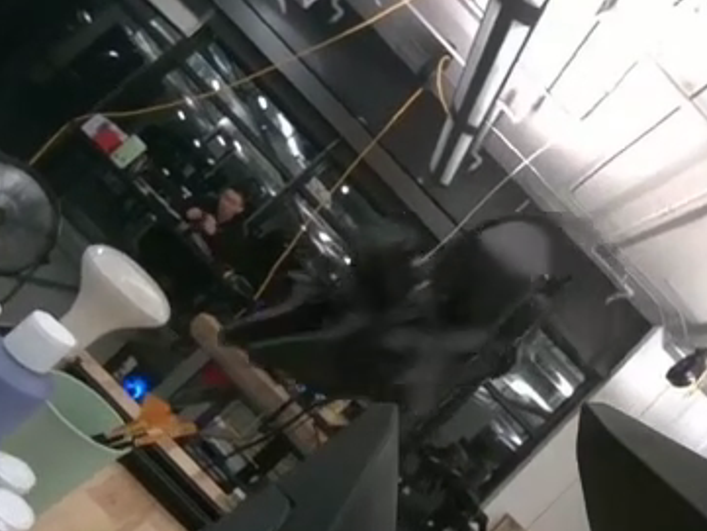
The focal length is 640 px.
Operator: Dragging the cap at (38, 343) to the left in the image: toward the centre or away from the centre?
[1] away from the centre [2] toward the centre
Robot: 1
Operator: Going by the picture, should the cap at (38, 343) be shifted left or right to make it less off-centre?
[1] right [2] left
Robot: 1
